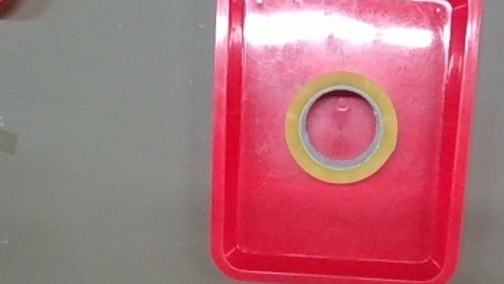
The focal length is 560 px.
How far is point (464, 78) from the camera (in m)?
0.57
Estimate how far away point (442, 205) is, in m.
0.60
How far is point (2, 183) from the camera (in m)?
0.62
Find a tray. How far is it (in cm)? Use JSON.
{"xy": [373, 42], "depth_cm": 58.5}
